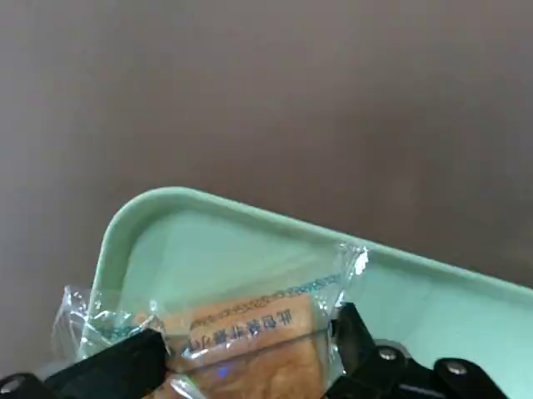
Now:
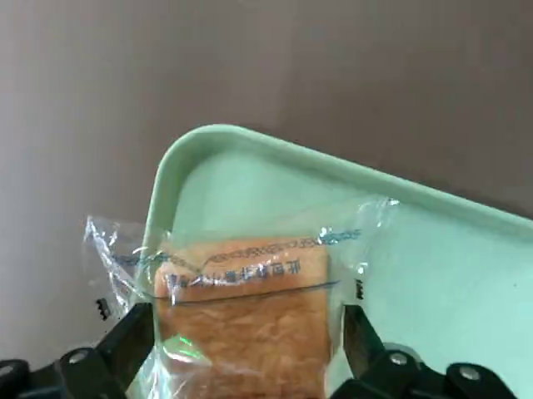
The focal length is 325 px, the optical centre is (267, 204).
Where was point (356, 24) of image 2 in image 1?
[305, 90]
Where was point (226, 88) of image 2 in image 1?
[179, 147]
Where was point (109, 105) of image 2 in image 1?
[48, 162]
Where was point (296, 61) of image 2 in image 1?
[249, 122]
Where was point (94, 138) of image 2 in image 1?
[29, 197]
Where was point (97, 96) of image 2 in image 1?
[34, 153]
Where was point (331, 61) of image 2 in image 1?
[283, 123]
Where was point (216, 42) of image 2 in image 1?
[167, 102]
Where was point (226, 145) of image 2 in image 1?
[179, 205]
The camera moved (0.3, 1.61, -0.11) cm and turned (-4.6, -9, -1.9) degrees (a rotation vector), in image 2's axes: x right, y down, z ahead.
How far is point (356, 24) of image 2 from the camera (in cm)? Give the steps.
Same point in image 1: (305, 90)
Lens distortion: small
With the camera's turn undone = (305, 90) rotated by (4.6, 9, 1.9) degrees = (365, 58)
Parallax in y = 58 - 24 = 34 px
Pixels from centre = 58 - 204 = -146 px
Depth = (focal length · move down - pixels from centre · move ahead) / parallax = (325 · 1.61 - (-146) · (-0.11)) / 34 = (523.25 - 16.06) / 34 = 507.19 / 34 = 14.9 cm
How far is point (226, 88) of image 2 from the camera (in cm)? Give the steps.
Same point in image 1: (179, 147)
Lens distortion: small
With the camera's turn undone = (179, 147) rotated by (4.6, 9, 1.9) degrees = (233, 120)
Parallax in y = 120 - 88 = 32 px
Pixels from centre = 120 - 204 = -84 px
Depth = (focal length · move down - pixels from centre · move ahead) / parallax = (325 · 1.61 - (-84) · (-0.11)) / 32 = (523.25 - 9.24) / 32 = 514.01 / 32 = 16.1 cm
